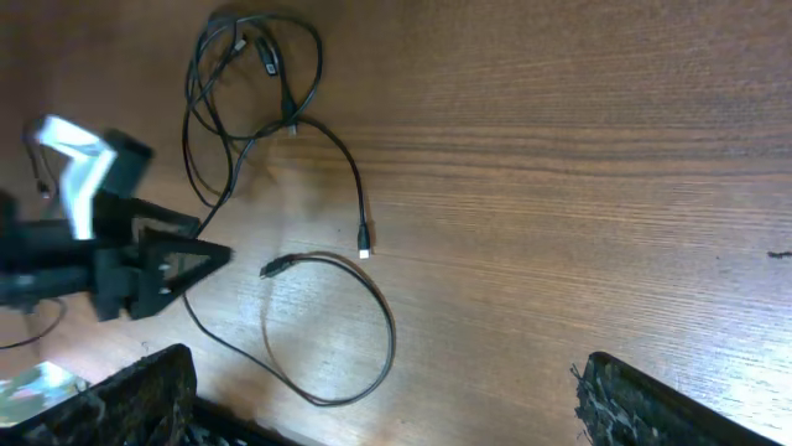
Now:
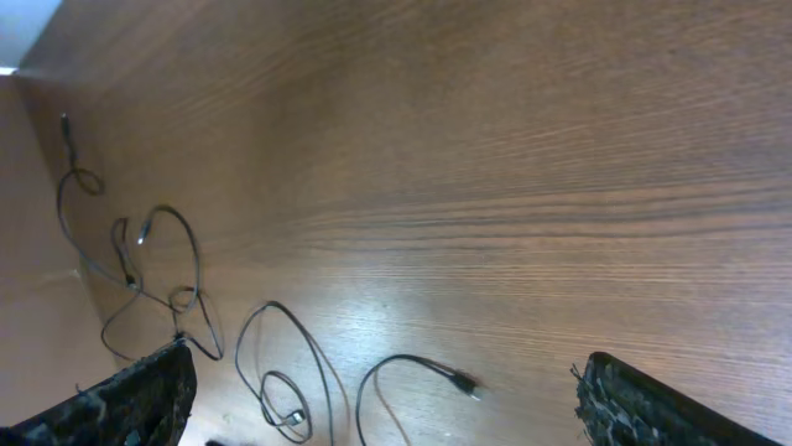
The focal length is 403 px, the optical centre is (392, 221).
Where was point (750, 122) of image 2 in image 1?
[718, 73]
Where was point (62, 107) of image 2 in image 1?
out of view
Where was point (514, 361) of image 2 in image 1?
[461, 291]
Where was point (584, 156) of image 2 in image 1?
[564, 91]
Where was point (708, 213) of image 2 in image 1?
[665, 157]
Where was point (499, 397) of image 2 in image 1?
[441, 326]
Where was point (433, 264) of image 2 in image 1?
[396, 190]
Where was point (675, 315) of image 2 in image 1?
[618, 252]
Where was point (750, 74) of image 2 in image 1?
[728, 26]
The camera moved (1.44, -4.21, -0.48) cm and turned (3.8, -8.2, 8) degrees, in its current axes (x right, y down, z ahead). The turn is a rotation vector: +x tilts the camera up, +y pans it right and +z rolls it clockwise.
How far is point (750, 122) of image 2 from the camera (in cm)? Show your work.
Same point in image 1: (718, 73)
Lens distortion: small
Corrected for the turn = (718, 73) rotated by (-3.8, 8.2, -8) degrees = (789, 33)
Disparity in y = 33 - 122 = -89 px
Pixels from centre = 33 - 221 = -188 px
Depth = (focal length · move down - pixels from centre · move ahead) / disparity = (403 · (-4.21) - (-188) · (-0.48)) / (-89) = (-1696.63 - 90.24) / (-89) = -1786.87 / (-89) = 20.1 cm
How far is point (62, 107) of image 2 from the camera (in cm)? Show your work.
Same point in image 1: out of view, so can't triangulate
Depth ≈ 71.5 cm
